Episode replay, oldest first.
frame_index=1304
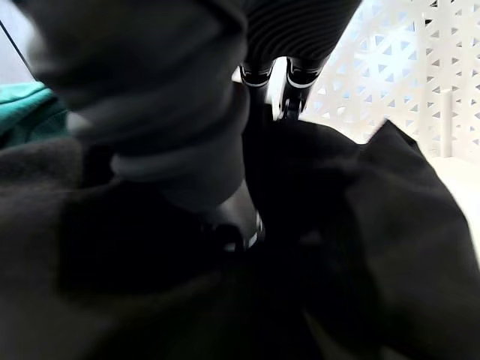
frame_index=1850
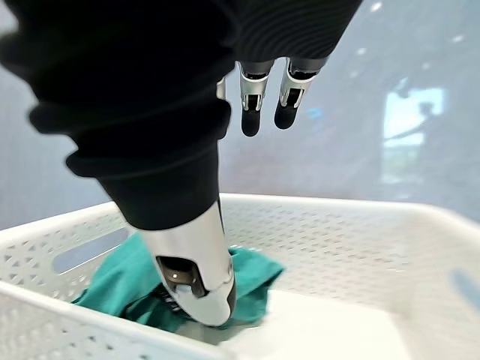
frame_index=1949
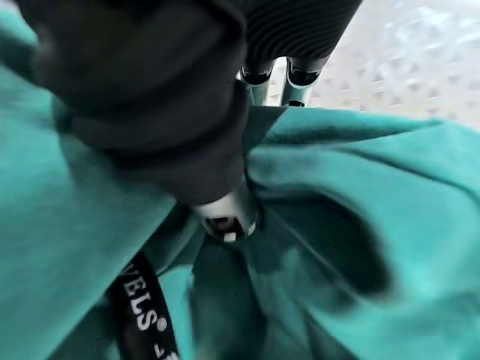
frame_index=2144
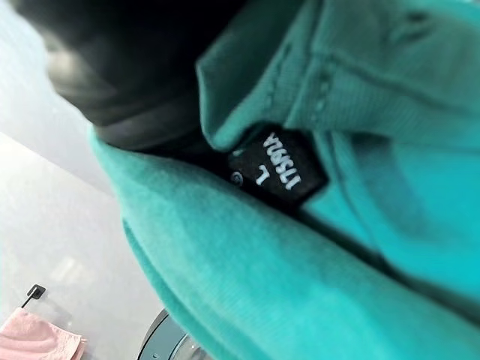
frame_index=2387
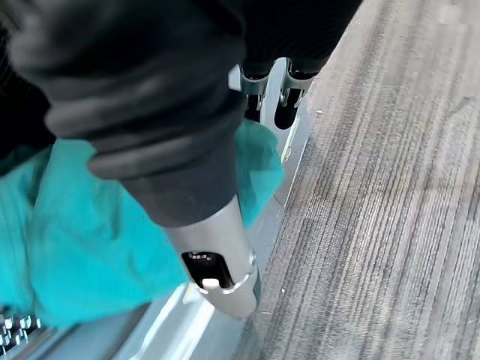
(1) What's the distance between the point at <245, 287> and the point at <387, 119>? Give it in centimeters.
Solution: approx 45.5 cm
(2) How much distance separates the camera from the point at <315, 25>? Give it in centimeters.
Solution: Depth: 7.5 cm.
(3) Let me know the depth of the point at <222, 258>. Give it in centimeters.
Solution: 7.5 cm.
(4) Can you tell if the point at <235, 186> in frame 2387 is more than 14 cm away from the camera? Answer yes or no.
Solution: no
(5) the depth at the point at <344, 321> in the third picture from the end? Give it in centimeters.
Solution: The point at <344, 321> in the third picture from the end sits about 7.5 cm away.
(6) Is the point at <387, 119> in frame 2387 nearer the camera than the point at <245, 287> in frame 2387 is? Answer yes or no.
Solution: no
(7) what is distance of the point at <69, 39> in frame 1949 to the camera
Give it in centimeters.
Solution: It's roughly 6.5 cm from the lens.
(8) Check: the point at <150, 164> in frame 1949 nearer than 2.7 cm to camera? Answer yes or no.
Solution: no
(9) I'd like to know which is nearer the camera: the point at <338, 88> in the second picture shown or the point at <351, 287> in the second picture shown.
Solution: That would be the point at <351, 287> in the second picture shown.
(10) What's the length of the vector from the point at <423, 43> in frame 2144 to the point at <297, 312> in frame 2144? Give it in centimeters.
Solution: It comes to 7.9 cm.
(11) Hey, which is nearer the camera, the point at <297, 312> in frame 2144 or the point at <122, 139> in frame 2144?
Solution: The point at <297, 312> in frame 2144 is nearer.
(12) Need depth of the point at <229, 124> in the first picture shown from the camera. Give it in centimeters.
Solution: Its depth is about 6.1 cm.
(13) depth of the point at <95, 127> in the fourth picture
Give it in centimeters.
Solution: Roughly 8.9 cm from the viewpoint.
